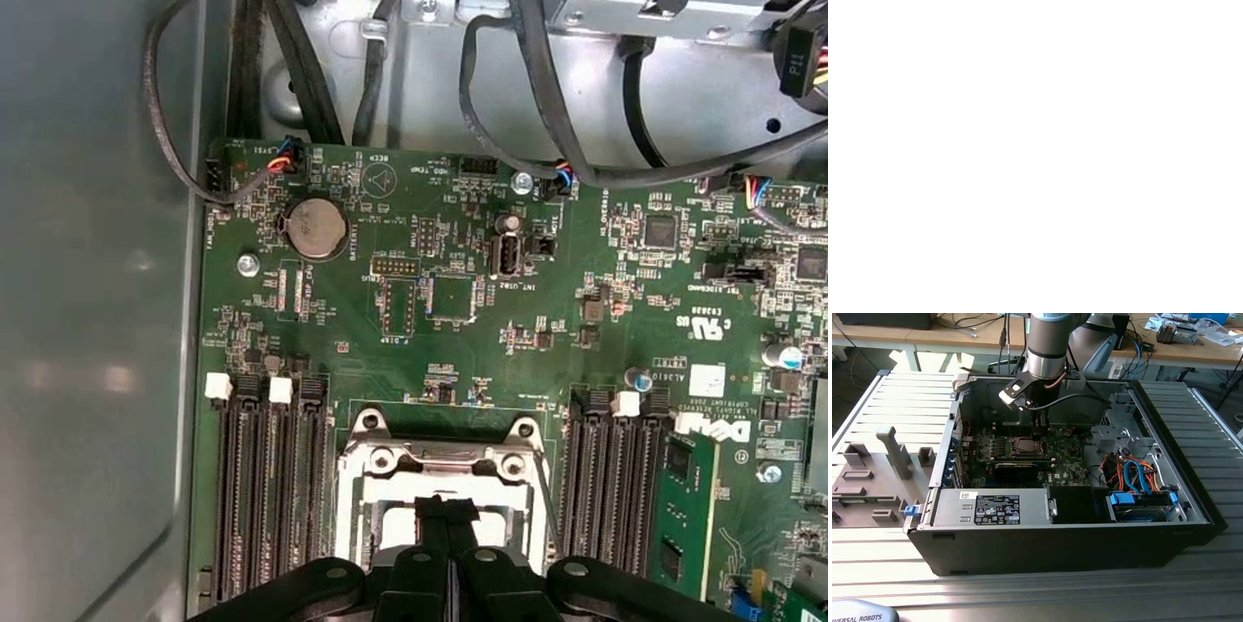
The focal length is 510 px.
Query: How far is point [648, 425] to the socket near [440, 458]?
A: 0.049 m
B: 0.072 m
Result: B
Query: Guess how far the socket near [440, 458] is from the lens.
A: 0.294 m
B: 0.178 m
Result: B
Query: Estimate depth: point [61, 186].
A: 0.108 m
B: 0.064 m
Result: A
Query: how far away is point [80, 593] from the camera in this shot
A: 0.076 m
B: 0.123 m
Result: B
